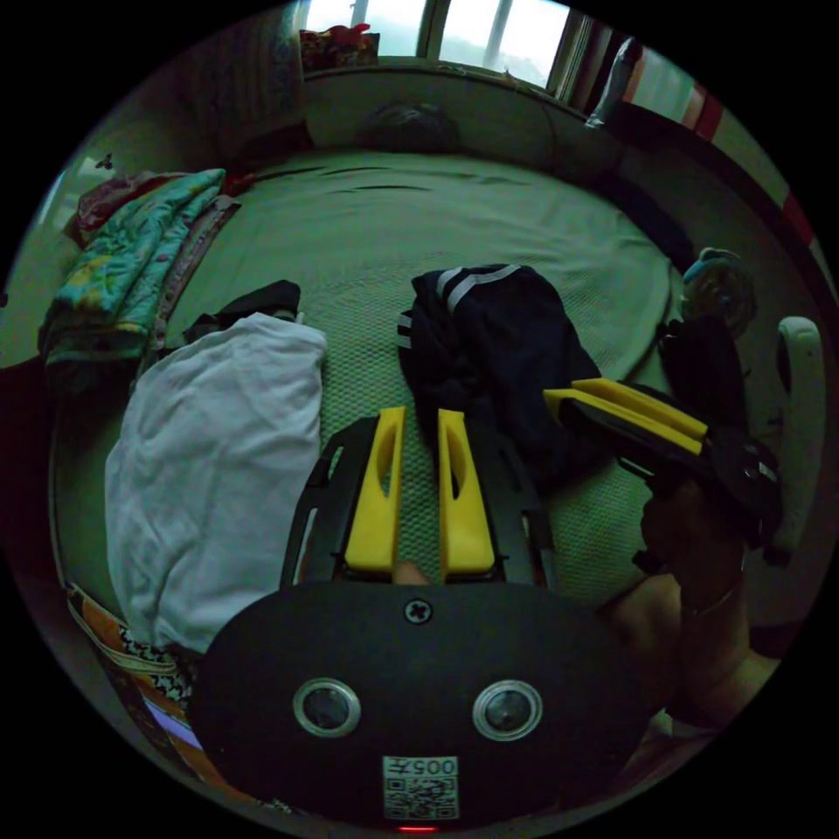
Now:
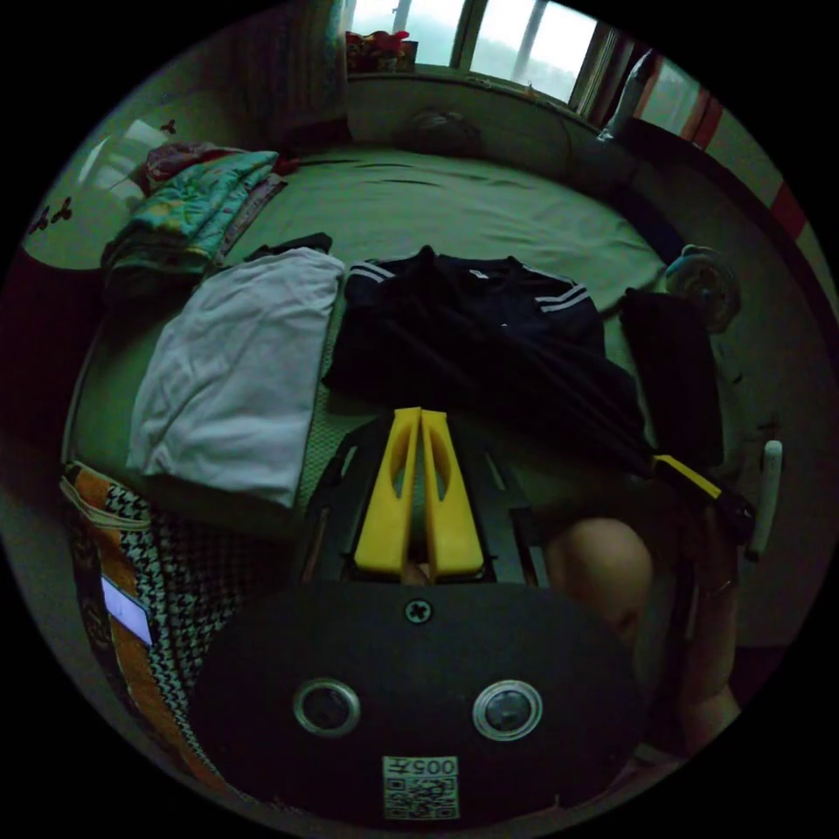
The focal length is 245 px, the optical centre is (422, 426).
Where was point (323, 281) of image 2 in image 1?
[297, 377]
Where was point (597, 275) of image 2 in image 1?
[626, 294]
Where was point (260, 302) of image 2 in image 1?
[210, 428]
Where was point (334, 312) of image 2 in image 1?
[324, 421]
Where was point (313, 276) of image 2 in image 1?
[280, 370]
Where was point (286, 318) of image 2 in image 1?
[255, 455]
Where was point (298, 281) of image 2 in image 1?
[259, 383]
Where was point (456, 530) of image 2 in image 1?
moved
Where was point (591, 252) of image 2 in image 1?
[610, 261]
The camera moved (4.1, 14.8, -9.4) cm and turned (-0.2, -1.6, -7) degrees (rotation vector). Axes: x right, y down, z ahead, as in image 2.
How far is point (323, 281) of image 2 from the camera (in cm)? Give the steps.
Match in image 1: (297, 377)
Lens distortion: too large to triangulate
Estimated depth ≈ 29.9 cm
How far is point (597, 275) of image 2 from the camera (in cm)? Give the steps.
Match in image 1: (626, 294)
Lens distortion: too large to triangulate
Estimated depth ≈ 45.0 cm
